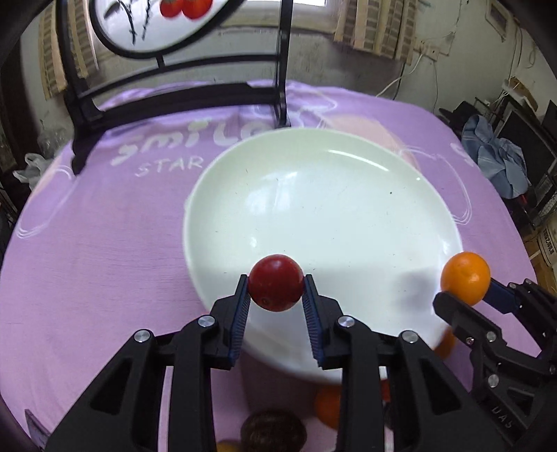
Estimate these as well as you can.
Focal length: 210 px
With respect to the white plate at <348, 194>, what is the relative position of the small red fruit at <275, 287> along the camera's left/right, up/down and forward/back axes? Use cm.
left by 7.6 centimetres, down by 6.7 centimetres and back by 10.3 centimetres

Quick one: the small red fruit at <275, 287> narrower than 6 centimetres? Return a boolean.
true

